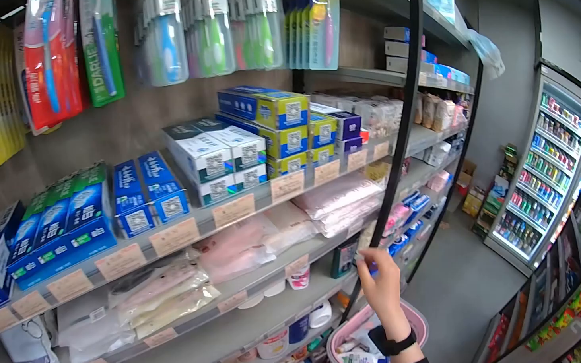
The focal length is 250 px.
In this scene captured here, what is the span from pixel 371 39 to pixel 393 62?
137 mm

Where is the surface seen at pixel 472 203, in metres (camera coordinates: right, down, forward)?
(2.243, 0.179, 2.388)

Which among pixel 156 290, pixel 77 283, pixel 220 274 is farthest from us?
pixel 220 274

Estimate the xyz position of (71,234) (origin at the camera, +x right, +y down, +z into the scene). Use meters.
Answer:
(-0.243, 0.050, 0.185)

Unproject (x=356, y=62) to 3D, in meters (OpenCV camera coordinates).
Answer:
(0.246, -0.443, 0.802)

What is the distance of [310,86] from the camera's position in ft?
2.127

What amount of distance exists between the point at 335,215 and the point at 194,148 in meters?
0.314

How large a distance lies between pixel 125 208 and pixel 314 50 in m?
0.419

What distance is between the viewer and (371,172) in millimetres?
603

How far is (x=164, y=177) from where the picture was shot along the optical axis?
29.9cm

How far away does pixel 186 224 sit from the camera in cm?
24.9

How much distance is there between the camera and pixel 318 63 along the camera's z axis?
17.37 inches

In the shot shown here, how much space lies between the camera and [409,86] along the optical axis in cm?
40.6

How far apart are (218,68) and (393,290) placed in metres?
0.439

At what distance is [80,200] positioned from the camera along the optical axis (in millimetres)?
238

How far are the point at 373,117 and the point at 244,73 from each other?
321mm

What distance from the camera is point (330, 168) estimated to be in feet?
1.230

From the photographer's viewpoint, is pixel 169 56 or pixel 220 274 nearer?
pixel 169 56

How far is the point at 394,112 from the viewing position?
583 millimetres

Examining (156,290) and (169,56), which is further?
(156,290)

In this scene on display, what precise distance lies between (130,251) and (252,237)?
213 millimetres

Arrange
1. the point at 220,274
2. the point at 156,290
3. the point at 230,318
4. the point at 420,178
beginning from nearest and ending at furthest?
the point at 156,290
the point at 220,274
the point at 230,318
the point at 420,178

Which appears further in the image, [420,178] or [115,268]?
[420,178]
